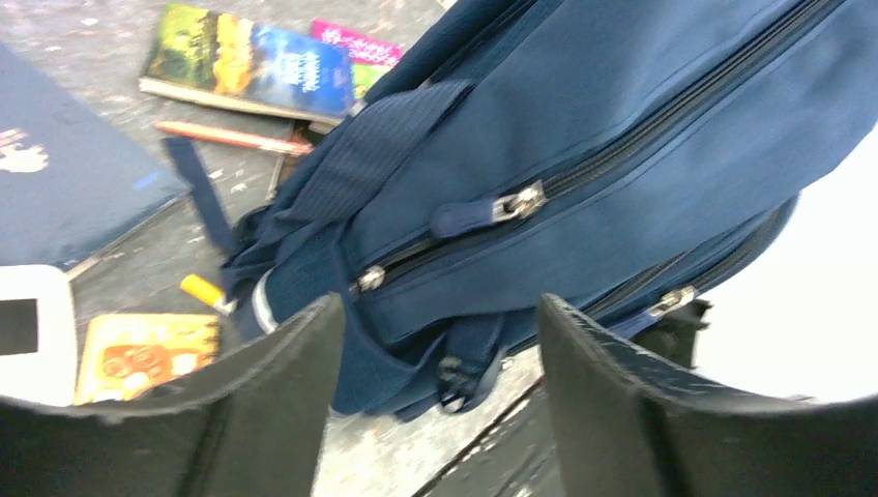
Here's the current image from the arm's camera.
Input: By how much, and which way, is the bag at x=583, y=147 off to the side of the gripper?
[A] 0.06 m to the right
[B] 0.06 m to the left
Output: A
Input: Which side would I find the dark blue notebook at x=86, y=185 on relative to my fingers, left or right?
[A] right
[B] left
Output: B
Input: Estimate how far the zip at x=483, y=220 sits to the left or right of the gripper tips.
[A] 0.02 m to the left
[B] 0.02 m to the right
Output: B
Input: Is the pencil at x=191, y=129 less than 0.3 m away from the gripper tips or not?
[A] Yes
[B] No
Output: B
